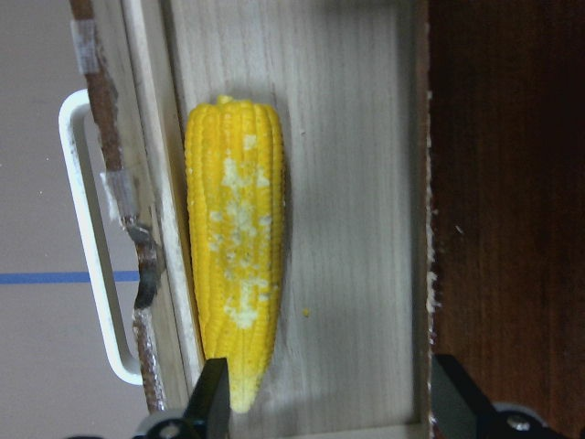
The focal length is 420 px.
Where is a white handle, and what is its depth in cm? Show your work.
Location: (124, 365)
Edges: (70, 95), (124, 380)
Size in pixels = sqrt((124 - 70)^2 + (380 - 95)^2) = 290 px
Physical size: about 16.0 cm
Depth = focal length * physical size / size in pixels = 420 * 16.0 / 290 = 23.2 cm
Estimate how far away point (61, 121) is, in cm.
21.4
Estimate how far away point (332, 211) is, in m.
0.260
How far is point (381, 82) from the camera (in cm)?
24.6
